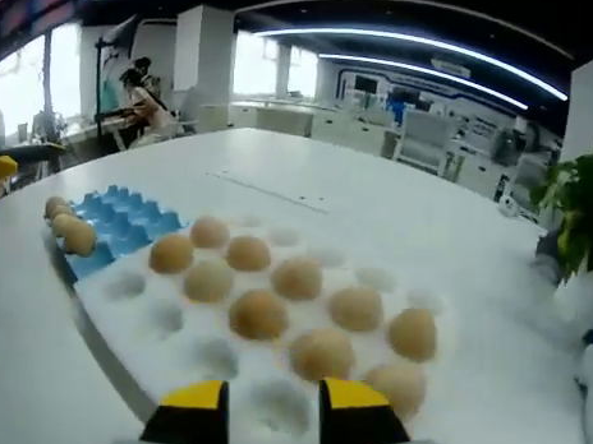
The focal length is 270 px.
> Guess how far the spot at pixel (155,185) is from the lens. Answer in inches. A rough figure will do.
The depth is 18 in.
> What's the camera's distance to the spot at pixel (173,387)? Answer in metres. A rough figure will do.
Roughly 0.12 m from the viewpoint.
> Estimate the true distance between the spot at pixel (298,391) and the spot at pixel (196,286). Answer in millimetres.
About 107 mm apart.
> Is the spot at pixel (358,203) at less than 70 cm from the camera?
Yes.
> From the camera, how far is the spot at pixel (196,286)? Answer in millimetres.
The depth is 186 mm.
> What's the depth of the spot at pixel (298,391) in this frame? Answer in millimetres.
About 130 mm from the camera.
